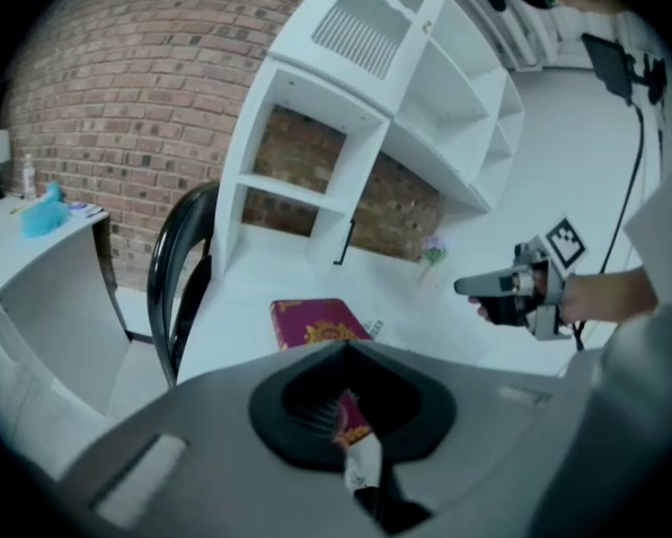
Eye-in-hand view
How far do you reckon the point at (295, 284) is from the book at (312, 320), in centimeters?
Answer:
18.5 cm.
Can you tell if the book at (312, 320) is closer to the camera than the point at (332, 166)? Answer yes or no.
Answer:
Yes.
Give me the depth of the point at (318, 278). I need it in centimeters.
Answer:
50.7 cm.
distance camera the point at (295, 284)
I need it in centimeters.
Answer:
48.6 cm.
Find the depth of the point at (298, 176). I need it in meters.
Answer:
0.581 m.
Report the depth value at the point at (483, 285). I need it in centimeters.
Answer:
17.3 cm.
